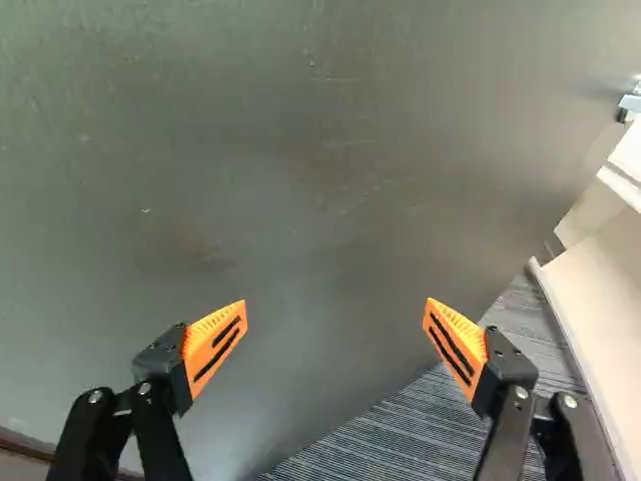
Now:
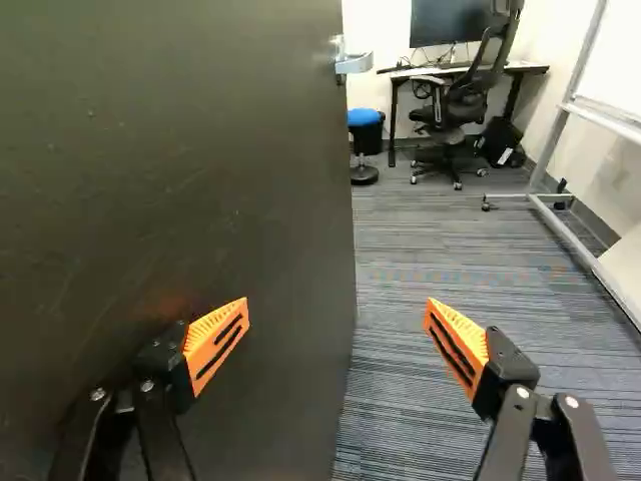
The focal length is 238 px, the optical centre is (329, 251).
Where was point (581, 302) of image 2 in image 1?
[518, 297]
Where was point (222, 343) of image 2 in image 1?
on the gripper
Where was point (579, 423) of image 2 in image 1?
on the gripper
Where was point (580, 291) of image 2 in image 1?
[521, 289]
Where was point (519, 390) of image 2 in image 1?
on the gripper
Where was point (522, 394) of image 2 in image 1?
on the gripper
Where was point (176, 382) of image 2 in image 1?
on the gripper
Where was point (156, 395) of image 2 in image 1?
on the gripper
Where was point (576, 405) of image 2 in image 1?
on the gripper
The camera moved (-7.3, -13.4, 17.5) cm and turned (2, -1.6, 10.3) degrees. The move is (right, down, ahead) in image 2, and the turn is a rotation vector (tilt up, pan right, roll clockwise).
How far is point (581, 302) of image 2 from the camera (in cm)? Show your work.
In image 1: (518, 297)
Lens distortion: too large to triangulate
Depth by eye ≈ 109.9 cm
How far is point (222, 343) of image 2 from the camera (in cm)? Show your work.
In image 1: it moves with the camera, so can't triangulate
Depth by eye ≈ 15.7 cm
